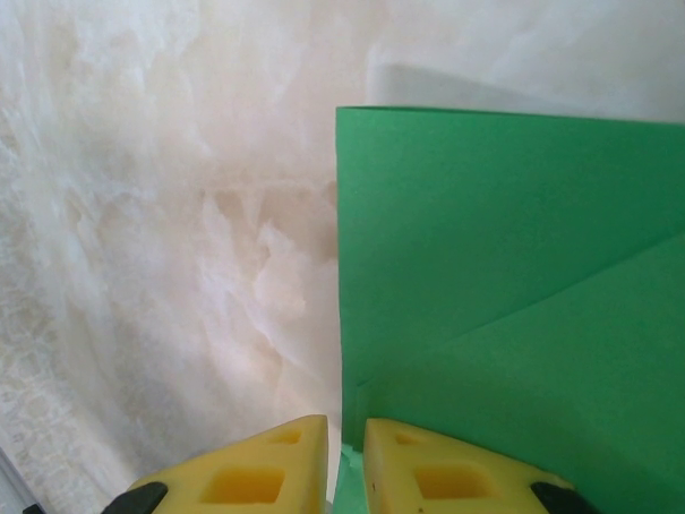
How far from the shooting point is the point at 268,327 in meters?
0.10

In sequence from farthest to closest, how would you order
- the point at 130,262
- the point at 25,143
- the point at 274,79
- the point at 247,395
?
the point at 25,143 > the point at 130,262 > the point at 247,395 > the point at 274,79

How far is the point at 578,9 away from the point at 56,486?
377mm

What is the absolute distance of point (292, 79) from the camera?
0.273ft

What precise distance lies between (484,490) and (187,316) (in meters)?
0.09

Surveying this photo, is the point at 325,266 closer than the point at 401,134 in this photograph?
No

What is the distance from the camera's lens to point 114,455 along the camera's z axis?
0.20 metres

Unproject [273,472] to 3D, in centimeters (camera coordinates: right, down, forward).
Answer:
(-1.1, 3.4, 6.8)

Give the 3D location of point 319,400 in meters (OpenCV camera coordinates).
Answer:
(-0.005, 0.032, 0.100)

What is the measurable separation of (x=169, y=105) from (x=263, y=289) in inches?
2.02

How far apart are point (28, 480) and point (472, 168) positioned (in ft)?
1.45

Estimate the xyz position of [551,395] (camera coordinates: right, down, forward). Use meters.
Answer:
(0.031, 0.020, 0.064)

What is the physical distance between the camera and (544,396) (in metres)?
0.06

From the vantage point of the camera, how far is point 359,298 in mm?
83

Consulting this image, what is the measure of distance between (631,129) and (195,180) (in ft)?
0.30

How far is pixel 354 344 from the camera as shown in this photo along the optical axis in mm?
86

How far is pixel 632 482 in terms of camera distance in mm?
60

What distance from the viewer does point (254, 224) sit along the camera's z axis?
10.0 cm

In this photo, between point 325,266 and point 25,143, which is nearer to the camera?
point 325,266

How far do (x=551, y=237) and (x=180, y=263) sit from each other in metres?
0.10

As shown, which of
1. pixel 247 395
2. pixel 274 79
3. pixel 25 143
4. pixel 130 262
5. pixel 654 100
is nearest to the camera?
pixel 654 100

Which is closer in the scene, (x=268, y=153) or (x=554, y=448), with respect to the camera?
(x=554, y=448)

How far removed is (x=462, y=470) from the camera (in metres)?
0.07
